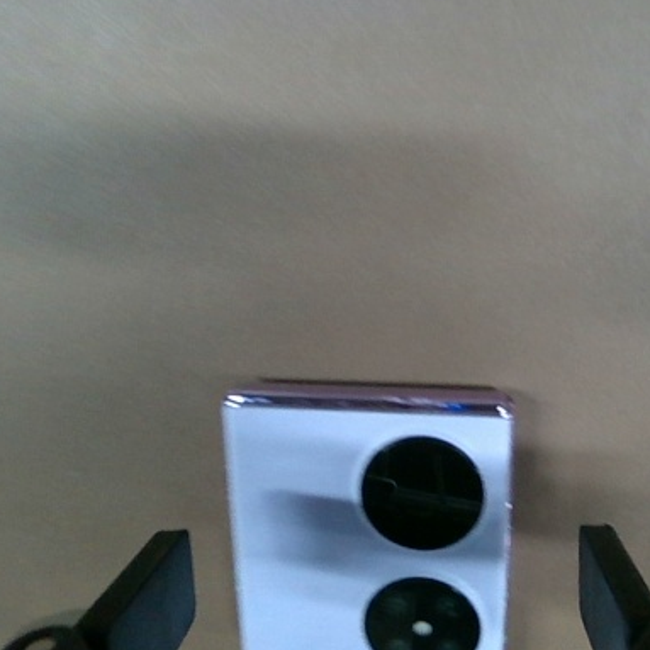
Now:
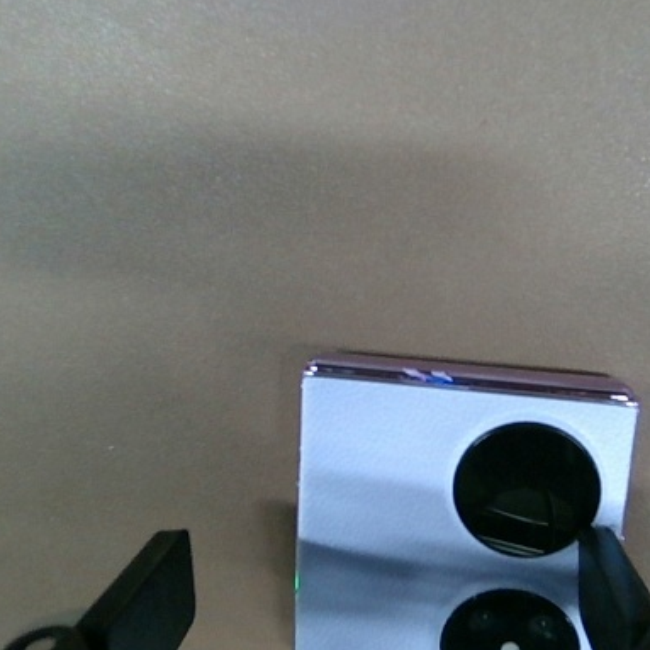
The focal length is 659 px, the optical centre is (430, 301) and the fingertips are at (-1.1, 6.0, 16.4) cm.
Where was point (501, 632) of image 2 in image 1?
[413, 613]
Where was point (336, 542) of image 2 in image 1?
[267, 543]
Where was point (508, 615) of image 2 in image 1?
[416, 599]
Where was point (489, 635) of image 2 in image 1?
[403, 617]
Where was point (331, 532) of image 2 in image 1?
[263, 535]
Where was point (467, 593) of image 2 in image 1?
[381, 582]
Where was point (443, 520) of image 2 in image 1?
[353, 522]
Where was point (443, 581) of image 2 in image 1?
[360, 573]
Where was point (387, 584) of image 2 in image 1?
[314, 578]
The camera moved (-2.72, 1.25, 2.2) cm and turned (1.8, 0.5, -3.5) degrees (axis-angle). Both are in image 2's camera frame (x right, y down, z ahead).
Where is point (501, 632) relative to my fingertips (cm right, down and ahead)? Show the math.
Same point in image 1: (413, 613)
Lens distortion: small
Without the rotation = (413, 613) rotated by (-1.8, -0.5, 3.5) degrees = (387, 637)
Shift in x = 387 - 501 = -114 px
Pixels from centre = 387 - 430 = -43 px
Depth = (focal length * move right - pixels from centre * move ahead) / shift = (659 * (-2.72) - (-43) * 2.2) / (-114) = (-1792.48 - (-94.6)) / (-114) = -1697.88 / (-114) = 14.9 cm
Right of the camera = (x - centre x) * depth / focal length = (501 - 430) * 14.9 / 659 = 1.6 cm
Down from the camera = (y - centre y) * depth / focal length = (632 - 301) * 14.9 / 659 = 7.5 cm
Offset = (right, down, depth) - fingertips = (1.6, 7.5, 14.9) - (-1.1, 6.0, 16.4) = (2.7, 1.5, -1.5) cm
If I closed now, would that point be between the fingertips? maybe
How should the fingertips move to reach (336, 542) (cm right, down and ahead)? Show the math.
Same point in image 1: (267, 543)
Lens distortion: small
Without the rotation = (267, 543) rotated by (-1.8, -0.5, 3.5) degrees = (244, 557)
Shift in x = 244 - 336 = -92 px
Pixels from centre = 244 - 430 = -186 px
Depth = (focal length * move right - pixels from centre * move ahead) / shift = (659 * (-2.72) - (-186) * 2.2) / (-92) = (-1792.48 - (-409.2)) / (-92) = -1383.28 / (-92) = 15.0 cm
Right of the camera = (x - centre x) * depth / focal length = (336 - 430) * 15.0 / 659 = -2.1 cm
Down from the camera = (y - centre y) * depth / focal length = (542 - 301) * 15.0 / 659 = 5.5 cm
Offset = (right, down, depth) - fingertips = (-2.1, 5.5, 15.0) - (-1.1, 6.0, 16.4) = (-1.0, -0.5, -1.4) cm
If I closed now, would that point be between the fingertips? yes
